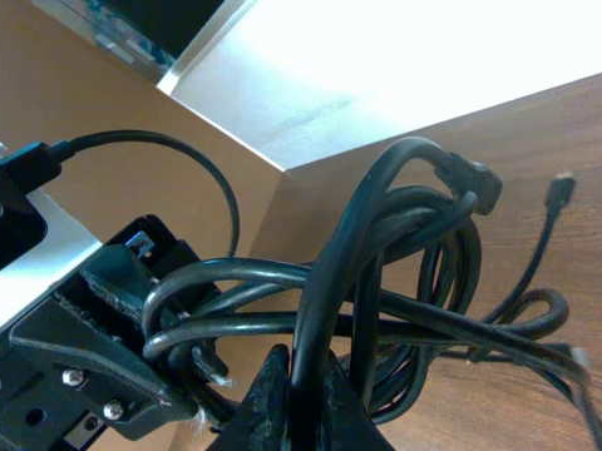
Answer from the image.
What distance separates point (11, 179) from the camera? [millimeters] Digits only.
156

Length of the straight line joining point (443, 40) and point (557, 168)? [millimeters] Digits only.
233

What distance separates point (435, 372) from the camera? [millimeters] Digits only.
507

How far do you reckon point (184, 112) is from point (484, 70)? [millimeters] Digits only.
700

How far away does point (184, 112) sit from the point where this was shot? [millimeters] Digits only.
1010

